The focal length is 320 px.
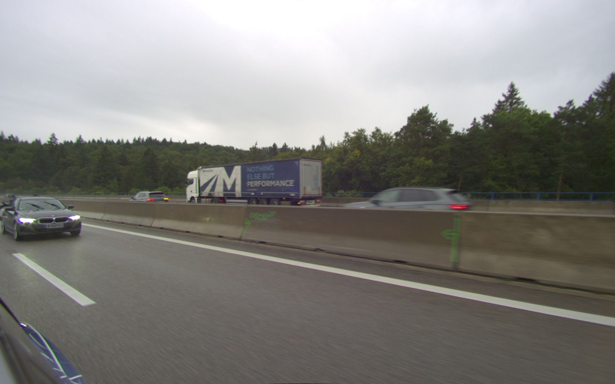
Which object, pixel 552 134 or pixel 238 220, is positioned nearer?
pixel 238 220

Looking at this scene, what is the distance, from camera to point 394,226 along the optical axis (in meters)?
6.36

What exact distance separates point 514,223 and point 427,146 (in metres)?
33.8

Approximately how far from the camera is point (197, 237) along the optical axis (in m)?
10.8

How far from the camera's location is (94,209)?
60.8 feet

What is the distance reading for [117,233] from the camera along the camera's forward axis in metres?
12.8

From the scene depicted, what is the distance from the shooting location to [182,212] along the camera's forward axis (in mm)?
11954

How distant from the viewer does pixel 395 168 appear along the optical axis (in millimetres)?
38228

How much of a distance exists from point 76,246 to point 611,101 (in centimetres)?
6448

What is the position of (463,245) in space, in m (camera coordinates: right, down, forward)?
(2.76, 0.92, 5.50)

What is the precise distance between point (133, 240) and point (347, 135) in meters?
38.0

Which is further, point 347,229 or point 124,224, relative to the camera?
point 124,224

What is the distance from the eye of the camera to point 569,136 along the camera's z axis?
34759mm

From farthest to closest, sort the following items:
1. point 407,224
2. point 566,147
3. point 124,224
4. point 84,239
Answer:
point 566,147, point 124,224, point 84,239, point 407,224

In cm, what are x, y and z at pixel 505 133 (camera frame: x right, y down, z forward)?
(2263, -619, 3558)

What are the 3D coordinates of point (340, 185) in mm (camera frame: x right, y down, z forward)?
(2778, -381, 23800)

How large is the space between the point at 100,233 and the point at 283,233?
8.94 m

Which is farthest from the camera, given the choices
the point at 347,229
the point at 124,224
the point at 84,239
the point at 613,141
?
the point at 613,141

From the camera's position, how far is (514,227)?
16.6ft

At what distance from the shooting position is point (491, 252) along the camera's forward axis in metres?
5.23

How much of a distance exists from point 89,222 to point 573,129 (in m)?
45.8

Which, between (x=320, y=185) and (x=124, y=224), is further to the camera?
(x=320, y=185)

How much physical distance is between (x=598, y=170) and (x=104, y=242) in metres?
48.9
